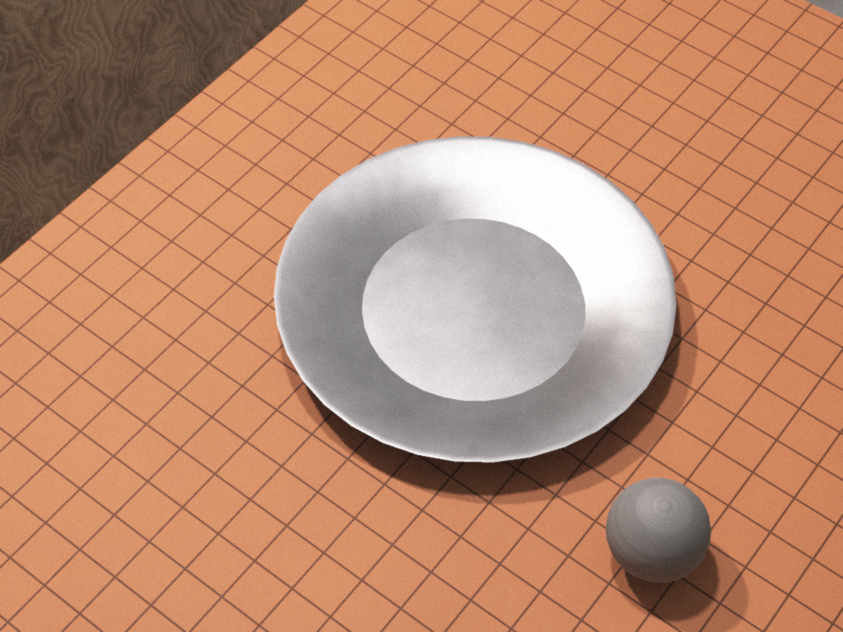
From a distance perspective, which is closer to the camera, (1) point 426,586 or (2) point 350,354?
(1) point 426,586

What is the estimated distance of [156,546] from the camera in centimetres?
62.9

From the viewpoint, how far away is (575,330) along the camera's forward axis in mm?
688

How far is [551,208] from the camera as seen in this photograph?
72.1 cm

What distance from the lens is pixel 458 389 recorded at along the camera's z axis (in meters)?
0.669

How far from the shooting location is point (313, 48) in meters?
0.797

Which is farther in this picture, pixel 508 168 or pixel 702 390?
pixel 508 168

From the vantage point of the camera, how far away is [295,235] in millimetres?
700

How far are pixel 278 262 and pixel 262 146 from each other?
0.075 metres

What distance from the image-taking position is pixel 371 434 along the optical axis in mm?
638

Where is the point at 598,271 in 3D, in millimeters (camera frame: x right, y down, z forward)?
(84, -21, 702)

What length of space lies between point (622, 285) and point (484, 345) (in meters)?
0.071

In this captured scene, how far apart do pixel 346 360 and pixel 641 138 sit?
0.205m

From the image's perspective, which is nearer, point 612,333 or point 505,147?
point 612,333

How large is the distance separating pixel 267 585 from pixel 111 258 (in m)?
0.191

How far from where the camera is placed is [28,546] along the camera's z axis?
62.9 cm

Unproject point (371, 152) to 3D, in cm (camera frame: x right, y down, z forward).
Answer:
(-2.5, -8.3, 75.5)
